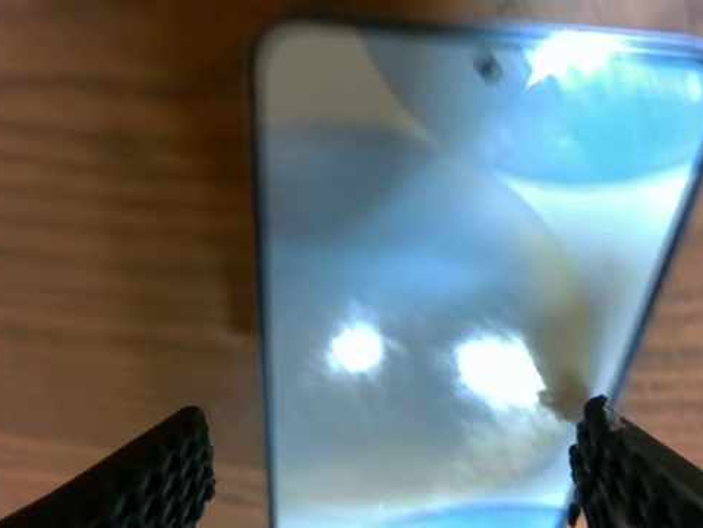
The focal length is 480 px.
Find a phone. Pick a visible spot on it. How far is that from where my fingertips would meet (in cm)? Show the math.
Where the fingertips would meet: at (376, 433), depth ≈ 9.5 cm
Phone: at (485, 159), depth ≈ 8.7 cm
Ahead = object depth − fingertip depth = 8.7 − 9.5 = -0.8 cm
Right of the fingertips ≈ 2.0 cm
Down from the fingertips ≈ -5.3 cm
Distance = √(ahead² + right² + down²) = √((-0.8)² + 2.0² + (-5.3)²) = 5.7 cm
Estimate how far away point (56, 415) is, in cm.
13.2
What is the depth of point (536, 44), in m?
0.078
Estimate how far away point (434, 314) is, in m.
0.104
